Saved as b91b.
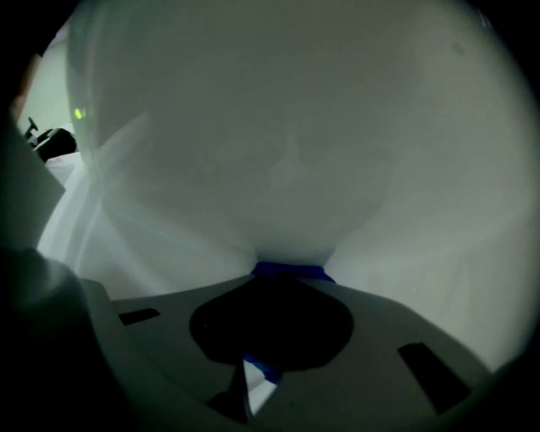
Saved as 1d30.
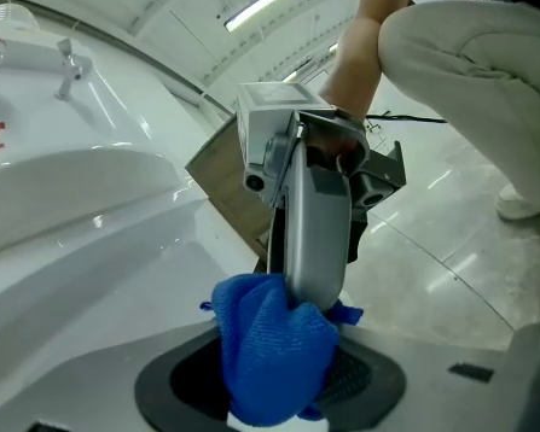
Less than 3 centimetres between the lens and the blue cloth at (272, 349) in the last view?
no

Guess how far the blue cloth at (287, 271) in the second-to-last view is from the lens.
10.7 centimetres

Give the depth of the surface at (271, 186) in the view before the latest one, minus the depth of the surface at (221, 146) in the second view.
-77.7 centimetres

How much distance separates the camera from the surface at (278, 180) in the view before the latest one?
7.1 centimetres

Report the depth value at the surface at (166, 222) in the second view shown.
17.2 centimetres

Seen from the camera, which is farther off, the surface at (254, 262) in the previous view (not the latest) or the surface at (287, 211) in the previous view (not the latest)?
the surface at (254, 262) in the previous view (not the latest)

